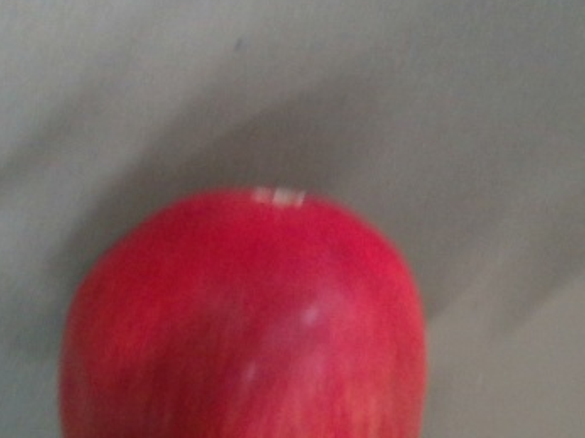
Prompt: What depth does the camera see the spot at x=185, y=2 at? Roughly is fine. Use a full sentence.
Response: From where the picture was taken, the spot at x=185, y=2 is about 142 mm away.

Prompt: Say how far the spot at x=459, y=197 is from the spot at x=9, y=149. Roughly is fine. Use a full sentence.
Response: The spot at x=9, y=149 lies at a distance from the spot at x=459, y=197 of about 109 mm.

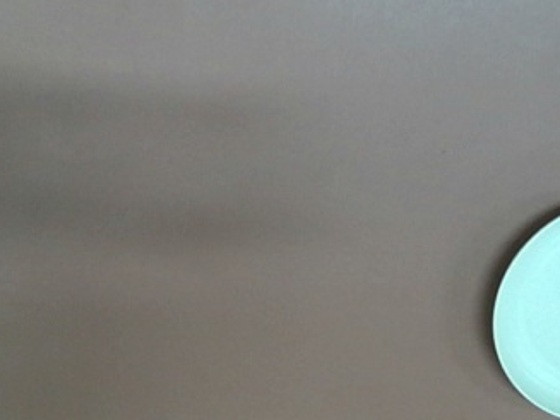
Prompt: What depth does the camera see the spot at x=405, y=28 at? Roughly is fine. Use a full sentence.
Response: From where the picture was taken, the spot at x=405, y=28 is about 551 mm away.

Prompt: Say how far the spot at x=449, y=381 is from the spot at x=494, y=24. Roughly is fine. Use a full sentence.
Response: The spot at x=494, y=24 lies at a distance from the spot at x=449, y=381 of about 335 mm.

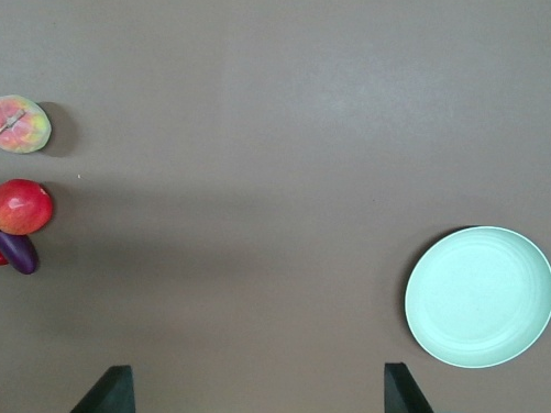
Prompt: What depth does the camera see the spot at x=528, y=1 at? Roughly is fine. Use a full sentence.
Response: From where the picture was taken, the spot at x=528, y=1 is about 572 mm away.

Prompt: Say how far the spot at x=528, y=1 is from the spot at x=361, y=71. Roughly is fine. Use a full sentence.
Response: The spot at x=361, y=71 lies at a distance from the spot at x=528, y=1 of about 243 mm.

